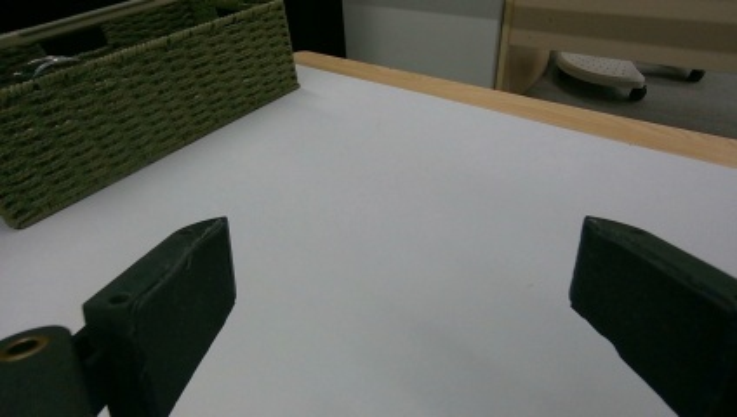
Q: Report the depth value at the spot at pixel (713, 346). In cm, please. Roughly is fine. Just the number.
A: 6
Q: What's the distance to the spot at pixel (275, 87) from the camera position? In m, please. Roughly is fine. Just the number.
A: 0.52
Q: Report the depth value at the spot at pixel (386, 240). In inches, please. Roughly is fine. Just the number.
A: 12
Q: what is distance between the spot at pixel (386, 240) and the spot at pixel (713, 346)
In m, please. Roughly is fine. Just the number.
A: 0.25
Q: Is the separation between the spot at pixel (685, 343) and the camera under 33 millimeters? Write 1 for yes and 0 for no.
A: 0
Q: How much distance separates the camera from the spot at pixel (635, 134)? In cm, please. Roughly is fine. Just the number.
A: 42
